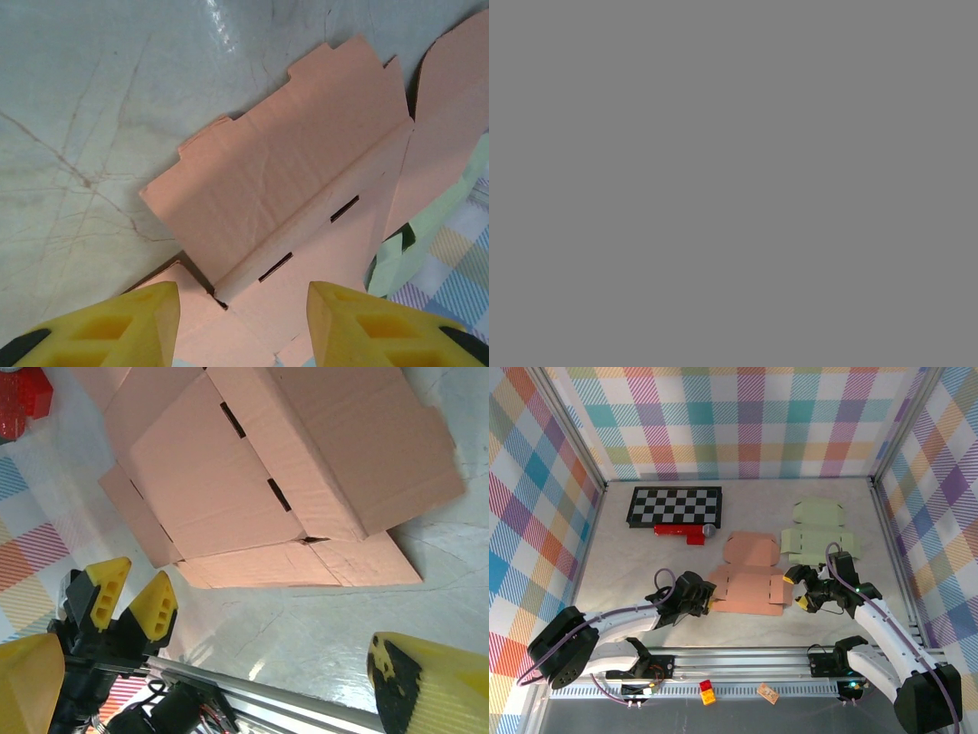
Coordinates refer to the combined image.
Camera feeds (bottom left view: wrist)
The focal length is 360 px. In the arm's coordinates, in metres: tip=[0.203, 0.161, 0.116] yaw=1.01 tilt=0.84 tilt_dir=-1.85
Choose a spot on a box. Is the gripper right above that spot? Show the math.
Box: at (222, 489)
Spot straight below the gripper: (377, 509)
Offset right in the picture ≈ -0.091 m
Offset up in the picture ≈ -0.036 m (measured parallel to the ground, though from here the point appears above the landing spot)
Picture right, in the arm's axes = (cos(yaw), sin(yaw)) = (cos(1.01), sin(1.01)) = (0.532, 0.847)
Picture up, in the arm's axes = (-sin(yaw), cos(yaw)) = (-0.847, 0.532)
Move = offset right × picture right + offset up × picture up = -0.091 × (0.532, 0.847) + (-0.036) × (-0.847, 0.532) = (-0.018, -0.096) m
Goal = tip + move = (0.203, 0.161) + (-0.018, -0.096) = (0.185, 0.065) m
Distance to move = √((-0.018)² + (-0.096)²) = 0.098 m
Lined up (within 0.02 m)? 0.098 ≥ 0.02, so no
